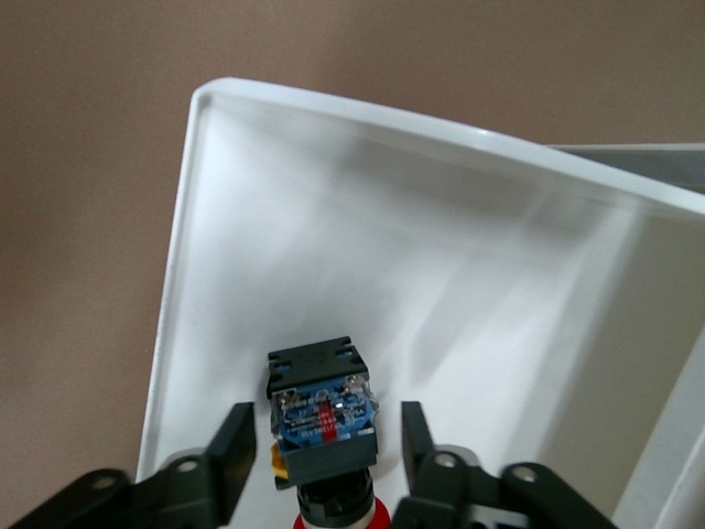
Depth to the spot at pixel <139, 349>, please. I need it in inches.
About 11.9 inches from the camera.

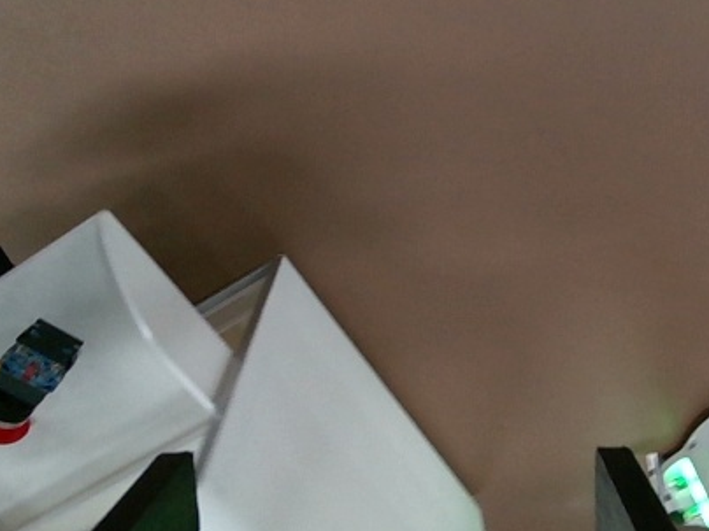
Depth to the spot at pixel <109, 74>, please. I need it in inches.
About 21.7 inches from the camera.

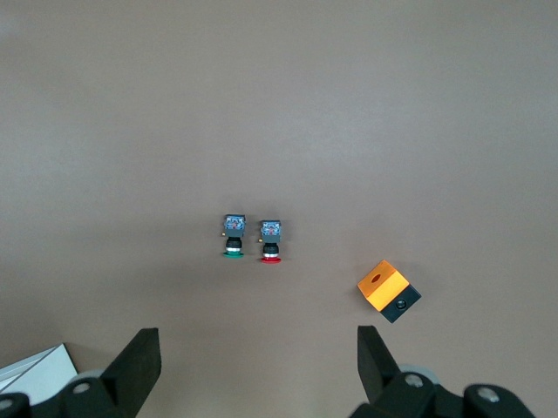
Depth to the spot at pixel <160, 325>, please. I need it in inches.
About 26.0 inches from the camera.

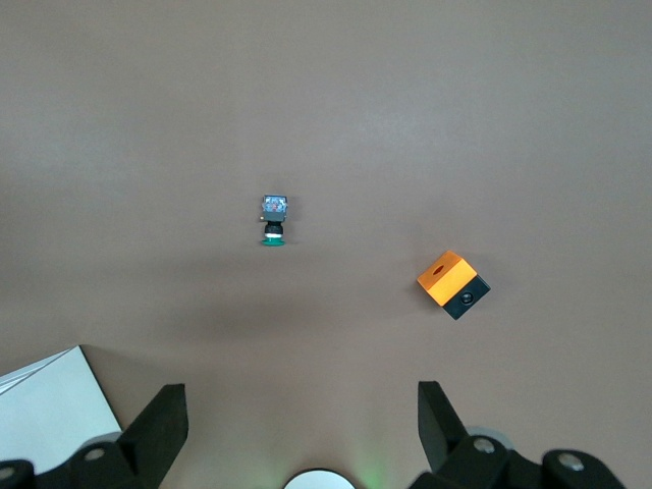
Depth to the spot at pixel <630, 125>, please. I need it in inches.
About 24.1 inches from the camera.

